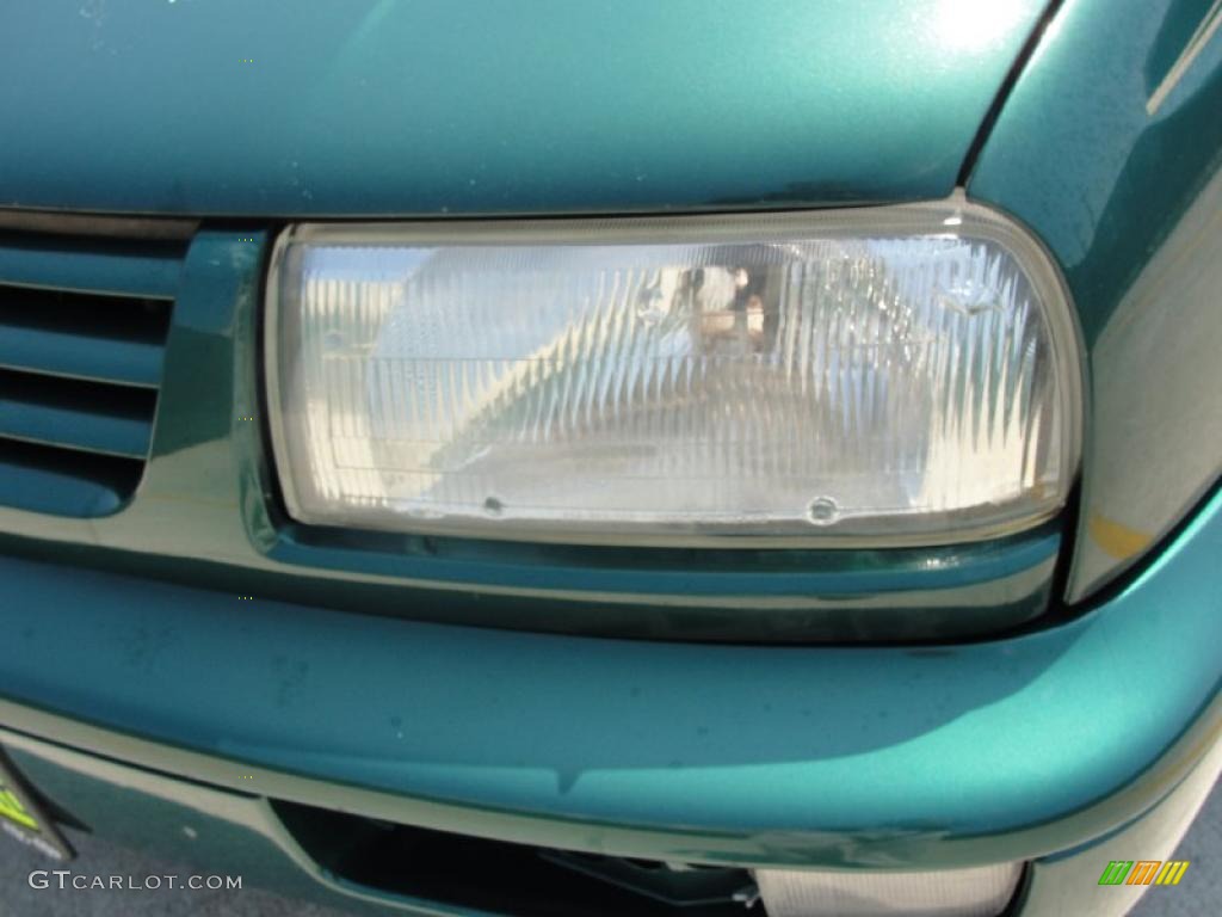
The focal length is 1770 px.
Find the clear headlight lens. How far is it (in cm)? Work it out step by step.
Pixel: (676, 379)
Opposite edges: (272, 373), (1079, 379)
Size in pixels = sqrt((1079 - 272)^2 + (379 - 373)^2) = 807 px
Physical size: about 35.0 cm
Depth = focal length * physical size / size in pixels = 1770 * 35.0 / 807 = 76.8 cm
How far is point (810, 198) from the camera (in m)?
0.736
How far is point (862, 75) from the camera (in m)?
0.731
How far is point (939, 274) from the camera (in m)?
0.736
